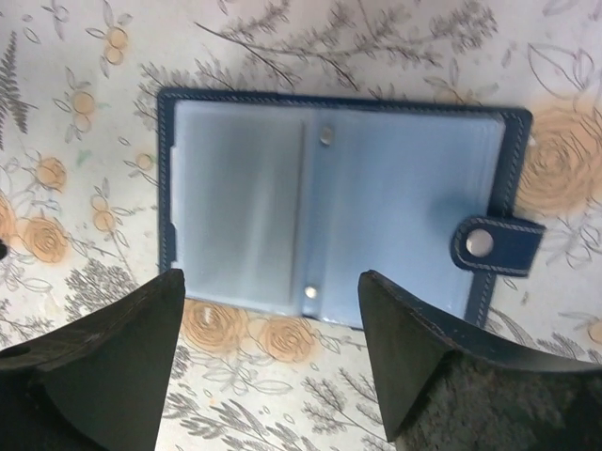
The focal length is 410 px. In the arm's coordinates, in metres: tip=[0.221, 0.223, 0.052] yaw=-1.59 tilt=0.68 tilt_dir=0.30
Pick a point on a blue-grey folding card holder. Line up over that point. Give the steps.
Blue-grey folding card holder: pixel (320, 188)
Spot straight below the gripper: (291, 251)
Error right in the picture ~ 0.011 m
Error up in the picture ~ 0.029 m
Picture right, in the arm's axes = (cos(yaw), sin(yaw)) = (cos(-1.59), sin(-1.59)) = (-0.019, -1.000)
Picture up, in the arm's axes = (-sin(yaw), cos(yaw)) = (1.000, -0.019)
Move = error right * picture right + error up * picture up = 0.011 * (-0.019, -1.000) + 0.029 * (1.000, -0.019) = (0.029, -0.012) m
New position = tip + move = (0.221, 0.223) + (0.029, -0.012) = (0.250, 0.211) m
Distance to move = sqrt(0.029**2 + (-0.012)**2) = 0.031 m
Lined up to begin with (within 0.02 m)? 0.031 >= 0.02, so no
